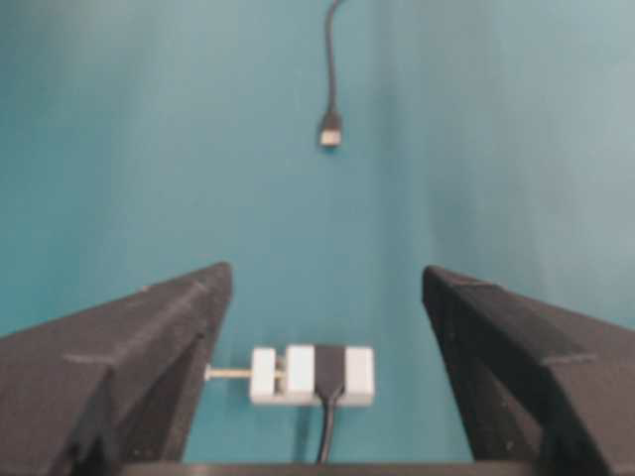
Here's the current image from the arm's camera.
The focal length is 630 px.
Query: Give the depth of pixel (249,48) relative to the camera.
[A] 104.9cm
[B] 51.1cm
[C] 24.8cm
[D] 12.1cm
Result: [B] 51.1cm
Query: Depth estimate for pixel (253,398), please.
[A] 17.1cm
[B] 34.0cm
Result: [B] 34.0cm
Query: I want to know how far pixel (82,272) is from the camera.
[A] 39.4cm
[B] 80.0cm
[C] 19.4cm
[D] 9.6cm
Result: [A] 39.4cm
Query: Would you say pixel (338,68) is behind pixel (225,241), depth-wise, from the camera's view?
[A] No
[B] Yes
Result: [B] Yes
Query: Please tell me the depth of pixel (273,169) as seen from the camera.
[A] 44.3cm
[B] 88.5cm
[C] 177.0cm
[D] 353.9cm
Result: [A] 44.3cm
Query: Estimate, in the real 3D scene, the distance from pixel (225,241) to pixel (249,48).
[A] 18.6cm
[B] 35.3cm
Result: [A] 18.6cm
Query: How far is pixel (97,172) from me, looking through this camera?
[A] 10.3cm
[B] 43.8cm
[C] 21.2cm
[D] 5.0cm
Result: [B] 43.8cm
